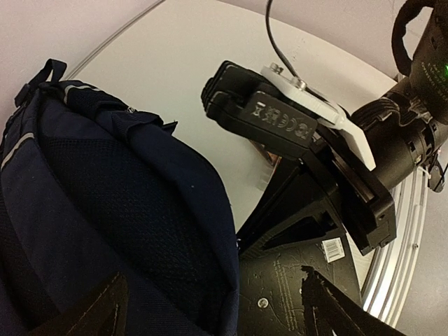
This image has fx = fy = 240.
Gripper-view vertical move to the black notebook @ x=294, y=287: Down
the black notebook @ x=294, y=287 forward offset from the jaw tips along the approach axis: 12.8 centimeters
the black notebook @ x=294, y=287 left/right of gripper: Right
